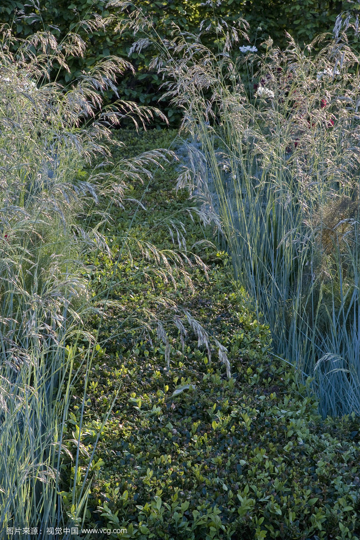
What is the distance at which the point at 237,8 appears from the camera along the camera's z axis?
6625mm

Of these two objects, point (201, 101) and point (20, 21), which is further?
point (20, 21)

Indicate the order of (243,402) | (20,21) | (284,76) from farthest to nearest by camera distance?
(20,21), (284,76), (243,402)

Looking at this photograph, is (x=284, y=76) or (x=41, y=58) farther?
(x=41, y=58)

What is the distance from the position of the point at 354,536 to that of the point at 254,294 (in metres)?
1.61

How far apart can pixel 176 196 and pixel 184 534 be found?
3.18 m

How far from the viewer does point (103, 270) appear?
3137 millimetres

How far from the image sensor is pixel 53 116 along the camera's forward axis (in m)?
2.88

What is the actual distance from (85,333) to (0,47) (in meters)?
2.54

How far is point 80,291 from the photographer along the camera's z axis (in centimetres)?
239

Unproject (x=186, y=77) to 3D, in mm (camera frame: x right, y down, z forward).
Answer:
(42, -1320, 3279)

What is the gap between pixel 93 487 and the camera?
1.83 m

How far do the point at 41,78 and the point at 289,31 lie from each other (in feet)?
11.8

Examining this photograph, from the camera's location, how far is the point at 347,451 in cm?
205

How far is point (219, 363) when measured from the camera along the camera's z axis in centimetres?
254

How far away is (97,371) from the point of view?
244cm

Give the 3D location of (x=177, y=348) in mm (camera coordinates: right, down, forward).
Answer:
(-16, 430, 2615)

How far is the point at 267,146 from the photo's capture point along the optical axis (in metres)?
3.09

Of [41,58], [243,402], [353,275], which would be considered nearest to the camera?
[243,402]

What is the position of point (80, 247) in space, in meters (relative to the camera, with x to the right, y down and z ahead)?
(-0.60, -0.14, 2.88)

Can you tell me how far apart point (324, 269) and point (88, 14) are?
5.17 metres

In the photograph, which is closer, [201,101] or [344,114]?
[344,114]

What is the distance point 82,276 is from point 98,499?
1542 mm
